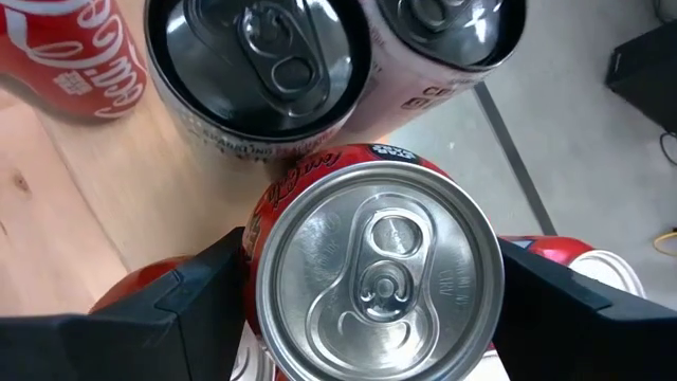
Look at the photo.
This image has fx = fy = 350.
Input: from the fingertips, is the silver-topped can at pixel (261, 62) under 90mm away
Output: yes
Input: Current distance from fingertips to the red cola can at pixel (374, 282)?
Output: 36mm
